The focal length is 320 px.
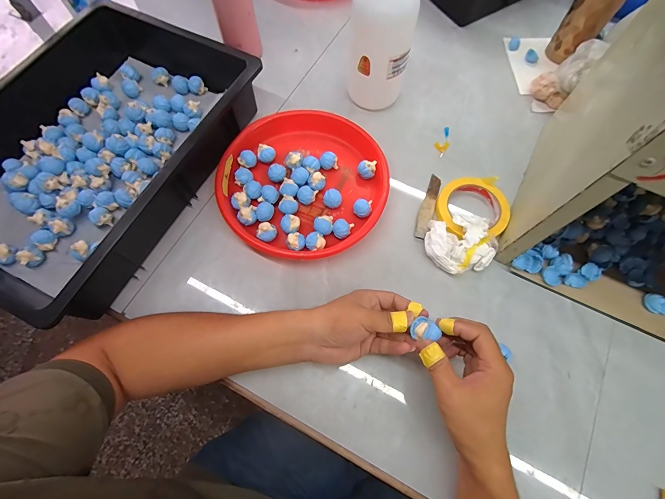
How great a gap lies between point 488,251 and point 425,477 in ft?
0.965

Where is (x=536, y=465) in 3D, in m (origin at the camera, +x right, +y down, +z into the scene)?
(0.239, 0.253, 0.372)

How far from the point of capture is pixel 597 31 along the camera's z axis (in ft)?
1.781

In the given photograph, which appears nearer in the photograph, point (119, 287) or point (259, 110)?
point (119, 287)

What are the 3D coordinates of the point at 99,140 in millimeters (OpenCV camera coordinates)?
(-352, -164, 490)

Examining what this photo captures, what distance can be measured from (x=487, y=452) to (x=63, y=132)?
28.01 inches

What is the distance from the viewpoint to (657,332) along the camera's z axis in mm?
407

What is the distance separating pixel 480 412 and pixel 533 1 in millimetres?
828

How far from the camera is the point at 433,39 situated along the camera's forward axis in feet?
2.073

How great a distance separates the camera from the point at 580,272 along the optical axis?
43.5cm

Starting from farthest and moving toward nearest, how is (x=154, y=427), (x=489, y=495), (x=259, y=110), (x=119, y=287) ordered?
(x=154, y=427) → (x=259, y=110) → (x=119, y=287) → (x=489, y=495)

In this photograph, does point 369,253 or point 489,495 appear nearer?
point 489,495

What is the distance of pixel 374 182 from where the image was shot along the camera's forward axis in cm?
51.0

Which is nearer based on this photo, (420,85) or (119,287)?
(119,287)

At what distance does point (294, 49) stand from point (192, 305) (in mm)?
509

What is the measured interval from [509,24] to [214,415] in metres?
1.292

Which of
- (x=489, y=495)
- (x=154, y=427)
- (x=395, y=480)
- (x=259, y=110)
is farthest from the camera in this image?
(x=154, y=427)

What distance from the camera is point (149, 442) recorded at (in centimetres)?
99.8

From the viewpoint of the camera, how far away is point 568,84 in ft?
1.737

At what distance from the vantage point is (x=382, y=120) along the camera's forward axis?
0.559 meters

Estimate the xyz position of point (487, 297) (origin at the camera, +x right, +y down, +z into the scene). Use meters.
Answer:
(0.216, 0.068, 0.446)

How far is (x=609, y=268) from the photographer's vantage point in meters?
0.446

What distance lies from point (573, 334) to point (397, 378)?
0.246 m
